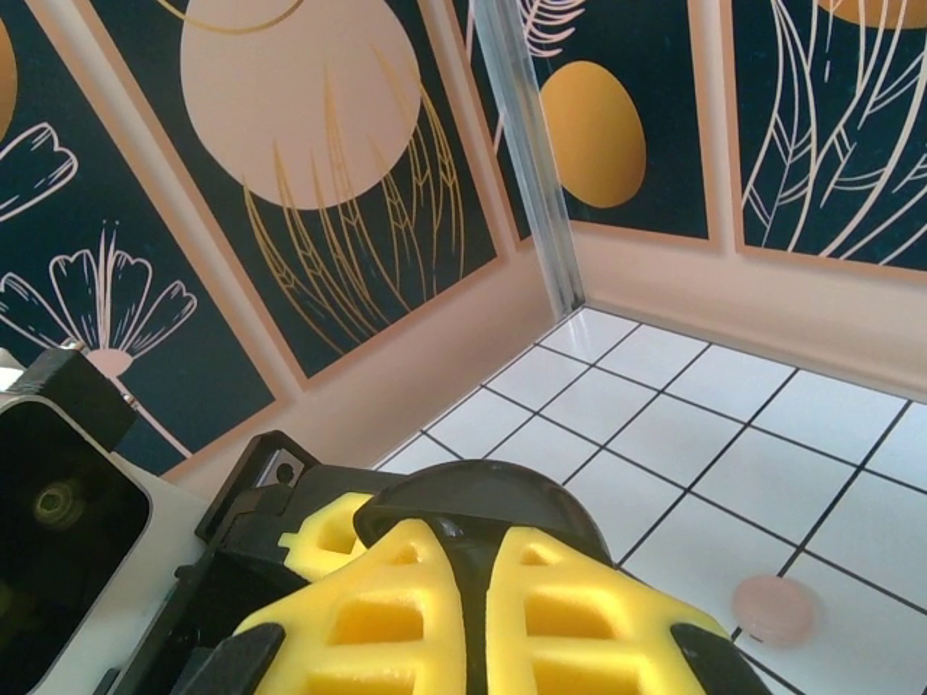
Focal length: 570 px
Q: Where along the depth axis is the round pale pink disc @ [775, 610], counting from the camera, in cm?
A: 39.9 centimetres.
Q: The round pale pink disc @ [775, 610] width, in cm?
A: 5.4 centimetres.
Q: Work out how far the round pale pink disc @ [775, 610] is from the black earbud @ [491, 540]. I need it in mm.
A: 410 millimetres.
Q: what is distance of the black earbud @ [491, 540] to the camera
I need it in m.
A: 0.085 metres.
